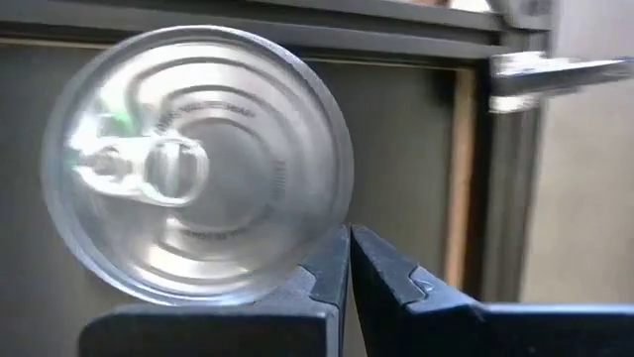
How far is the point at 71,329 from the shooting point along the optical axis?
0.405 ft

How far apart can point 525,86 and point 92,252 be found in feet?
0.637

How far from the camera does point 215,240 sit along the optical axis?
0.112 metres

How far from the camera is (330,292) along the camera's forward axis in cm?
6.2

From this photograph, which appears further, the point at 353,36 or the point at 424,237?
the point at 424,237

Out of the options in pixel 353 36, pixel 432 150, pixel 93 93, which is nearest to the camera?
pixel 93 93

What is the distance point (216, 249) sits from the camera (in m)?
0.112

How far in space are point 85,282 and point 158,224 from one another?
44mm

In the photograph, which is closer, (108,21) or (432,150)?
(108,21)

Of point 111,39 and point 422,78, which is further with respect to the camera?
point 422,78

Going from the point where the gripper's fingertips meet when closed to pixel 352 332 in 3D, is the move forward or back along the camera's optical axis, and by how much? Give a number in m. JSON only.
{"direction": "forward", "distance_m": 0.050}

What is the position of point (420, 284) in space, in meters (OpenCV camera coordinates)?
(0.020, 0.021, 0.065)

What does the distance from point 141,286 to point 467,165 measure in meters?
0.158

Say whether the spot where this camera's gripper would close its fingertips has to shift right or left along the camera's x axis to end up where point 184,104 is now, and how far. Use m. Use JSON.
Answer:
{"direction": "left", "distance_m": 0.056}

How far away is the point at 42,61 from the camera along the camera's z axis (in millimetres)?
109

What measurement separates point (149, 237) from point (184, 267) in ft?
0.052

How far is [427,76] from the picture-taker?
161 mm

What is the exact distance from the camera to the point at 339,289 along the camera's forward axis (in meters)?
0.063

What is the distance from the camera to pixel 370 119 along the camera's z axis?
154 millimetres

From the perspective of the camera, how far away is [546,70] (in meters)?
0.152

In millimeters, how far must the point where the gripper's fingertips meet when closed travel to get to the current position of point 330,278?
42

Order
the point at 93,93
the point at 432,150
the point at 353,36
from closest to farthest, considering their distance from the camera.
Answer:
1. the point at 93,93
2. the point at 353,36
3. the point at 432,150

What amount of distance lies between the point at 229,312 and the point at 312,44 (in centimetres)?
11.6

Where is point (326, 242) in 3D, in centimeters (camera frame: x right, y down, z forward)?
(0.2, 1.7, 8.9)

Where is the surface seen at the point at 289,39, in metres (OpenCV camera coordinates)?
(-0.012, -0.055, 0.125)

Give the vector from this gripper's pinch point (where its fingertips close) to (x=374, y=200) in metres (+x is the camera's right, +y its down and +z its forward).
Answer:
(0.017, -0.009, 0.050)

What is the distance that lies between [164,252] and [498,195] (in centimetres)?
15.6
